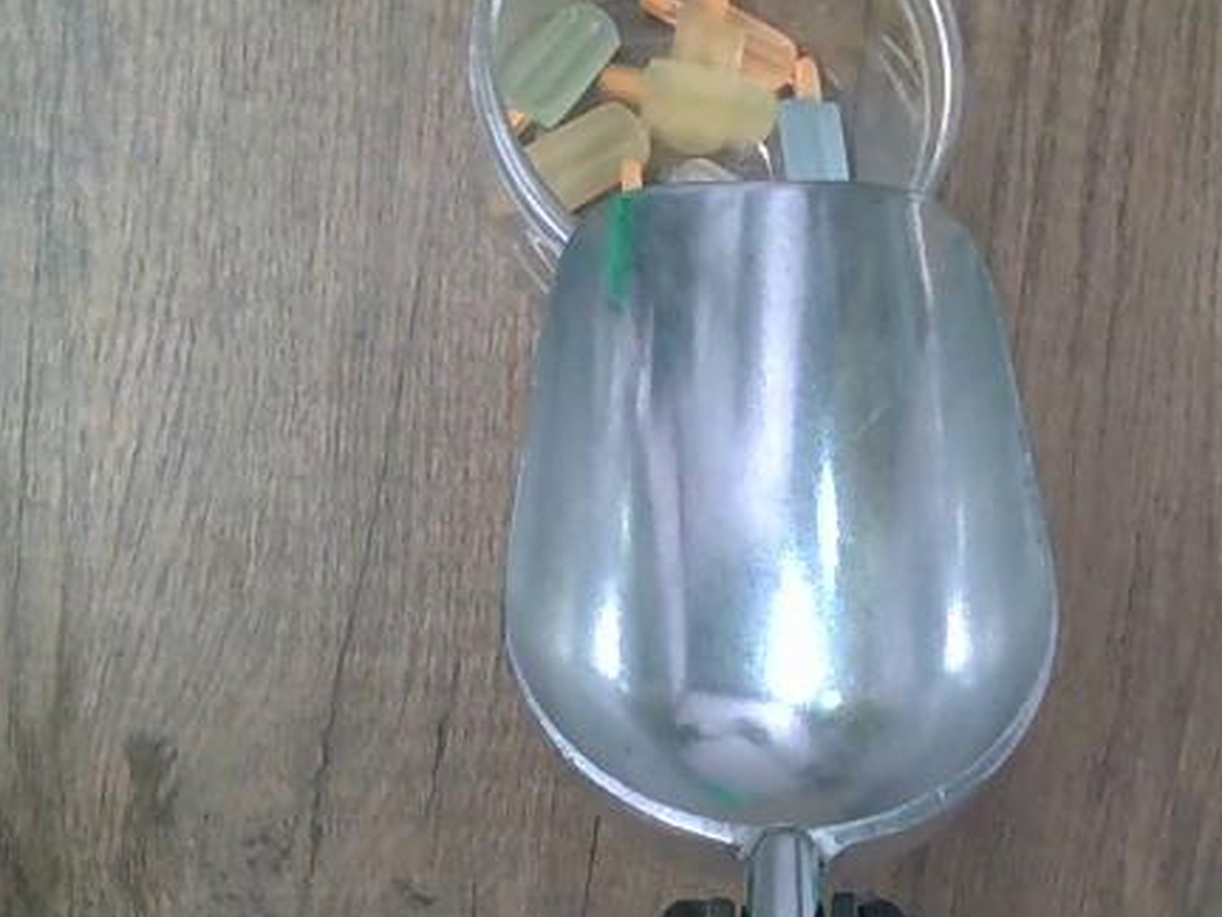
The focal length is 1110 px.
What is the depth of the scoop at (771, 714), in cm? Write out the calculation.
True size: about 4.8 cm
Edge pixels: (536, 714), (1033, 714)
Size in the image = 1033 - 536 = 497 px
Distance from the camera = focal length * true size / size in the image = 1110 * 4.8 / 497 = 10.7 cm
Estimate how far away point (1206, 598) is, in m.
0.278
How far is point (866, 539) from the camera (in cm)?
10.3
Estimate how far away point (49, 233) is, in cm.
21.2
